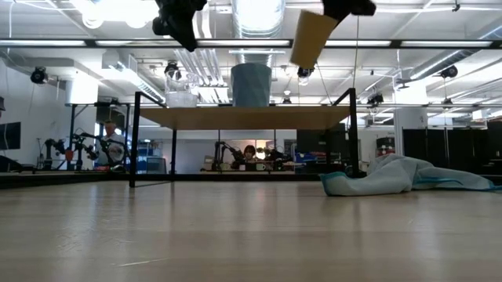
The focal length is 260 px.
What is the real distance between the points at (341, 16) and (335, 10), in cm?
2.4
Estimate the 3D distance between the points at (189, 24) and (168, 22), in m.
0.053
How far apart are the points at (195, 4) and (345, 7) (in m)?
0.330
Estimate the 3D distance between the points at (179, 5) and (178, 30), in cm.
4.6
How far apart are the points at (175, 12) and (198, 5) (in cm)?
10.7
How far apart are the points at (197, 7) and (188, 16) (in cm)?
8.0
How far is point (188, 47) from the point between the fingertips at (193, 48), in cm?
1.1
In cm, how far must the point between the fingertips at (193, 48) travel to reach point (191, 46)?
1.2
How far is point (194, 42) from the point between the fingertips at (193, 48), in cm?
1.4
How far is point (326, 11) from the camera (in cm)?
55.3
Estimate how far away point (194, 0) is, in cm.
56.8
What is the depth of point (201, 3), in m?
0.584
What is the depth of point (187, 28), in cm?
54.2
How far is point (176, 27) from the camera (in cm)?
53.4
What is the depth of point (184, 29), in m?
0.539
